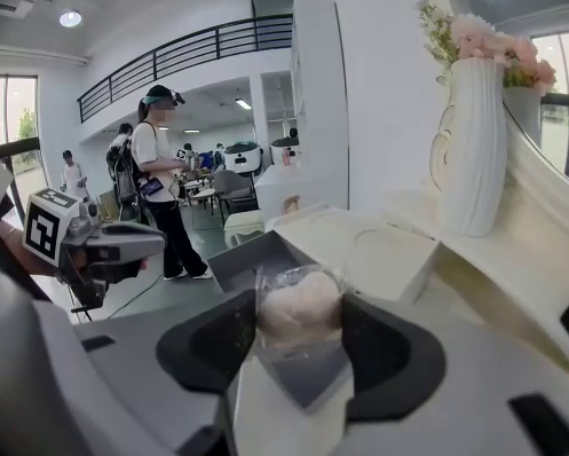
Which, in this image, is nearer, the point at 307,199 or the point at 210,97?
the point at 307,199

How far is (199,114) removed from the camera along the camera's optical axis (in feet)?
11.246

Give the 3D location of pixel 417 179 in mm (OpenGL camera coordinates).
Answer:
(341, 121, -358)

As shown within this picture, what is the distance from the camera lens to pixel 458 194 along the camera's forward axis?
0.164m

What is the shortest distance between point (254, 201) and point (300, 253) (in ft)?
6.879

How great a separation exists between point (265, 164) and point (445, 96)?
281.2 cm

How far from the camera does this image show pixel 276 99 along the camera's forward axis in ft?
10.060

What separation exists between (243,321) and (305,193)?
39.71 inches

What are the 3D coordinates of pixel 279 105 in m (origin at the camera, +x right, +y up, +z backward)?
(-0.147, 2.552, -3.135)

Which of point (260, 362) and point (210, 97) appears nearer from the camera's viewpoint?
point (260, 362)

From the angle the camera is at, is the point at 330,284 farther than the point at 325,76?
No

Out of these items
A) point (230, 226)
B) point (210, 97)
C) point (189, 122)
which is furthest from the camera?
point (189, 122)

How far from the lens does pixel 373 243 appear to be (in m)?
0.225

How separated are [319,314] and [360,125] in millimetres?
879

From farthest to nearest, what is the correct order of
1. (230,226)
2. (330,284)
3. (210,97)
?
(210,97), (230,226), (330,284)

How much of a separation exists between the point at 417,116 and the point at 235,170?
2.214 meters

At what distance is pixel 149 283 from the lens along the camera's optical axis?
1441 millimetres

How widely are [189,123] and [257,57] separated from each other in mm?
2297

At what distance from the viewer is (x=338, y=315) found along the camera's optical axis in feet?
0.293

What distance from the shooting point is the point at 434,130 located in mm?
254

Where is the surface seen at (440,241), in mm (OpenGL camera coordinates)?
(210, -23, -182)

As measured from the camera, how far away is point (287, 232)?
0.299 meters

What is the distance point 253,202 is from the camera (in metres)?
2.285
